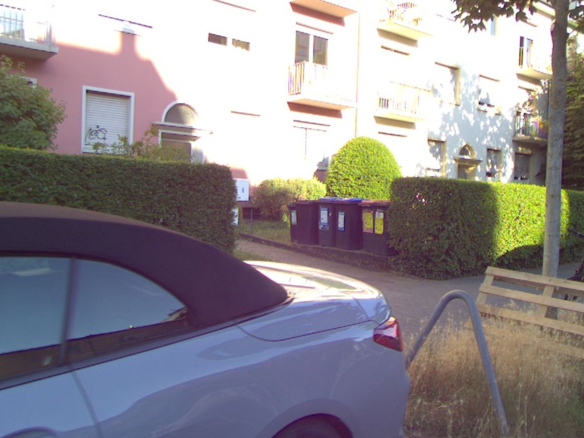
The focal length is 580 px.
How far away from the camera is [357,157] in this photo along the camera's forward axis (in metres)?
16.7

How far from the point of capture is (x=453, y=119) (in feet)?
75.9

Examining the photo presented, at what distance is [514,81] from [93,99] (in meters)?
19.3

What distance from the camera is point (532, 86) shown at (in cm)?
2715

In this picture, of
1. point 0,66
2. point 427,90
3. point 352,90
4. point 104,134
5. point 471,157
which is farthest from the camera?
point 471,157

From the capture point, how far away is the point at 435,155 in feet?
74.6

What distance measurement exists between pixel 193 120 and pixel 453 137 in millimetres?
11799

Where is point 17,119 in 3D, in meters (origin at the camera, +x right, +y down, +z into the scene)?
(-4.97, -1.75, 10.36)

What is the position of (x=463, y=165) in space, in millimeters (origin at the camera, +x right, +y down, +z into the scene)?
(7257, -2189, 24295)

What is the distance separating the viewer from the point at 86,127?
1395cm

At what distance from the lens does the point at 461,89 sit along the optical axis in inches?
919

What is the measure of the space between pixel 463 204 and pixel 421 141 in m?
12.0

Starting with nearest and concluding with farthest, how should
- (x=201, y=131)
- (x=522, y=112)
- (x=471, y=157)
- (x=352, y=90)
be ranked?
(x=201, y=131) → (x=352, y=90) → (x=471, y=157) → (x=522, y=112)

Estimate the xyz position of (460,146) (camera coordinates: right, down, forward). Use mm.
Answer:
(6909, -2846, 23461)

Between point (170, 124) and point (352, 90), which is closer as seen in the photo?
point (170, 124)

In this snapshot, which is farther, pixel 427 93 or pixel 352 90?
pixel 427 93

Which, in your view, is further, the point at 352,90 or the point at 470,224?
the point at 352,90

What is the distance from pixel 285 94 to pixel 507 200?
27.7 feet

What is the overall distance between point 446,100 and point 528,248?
12.0m

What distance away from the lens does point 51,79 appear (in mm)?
13212

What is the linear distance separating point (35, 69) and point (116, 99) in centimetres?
201

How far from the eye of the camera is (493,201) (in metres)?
10.9

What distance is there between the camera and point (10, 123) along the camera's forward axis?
10057 millimetres
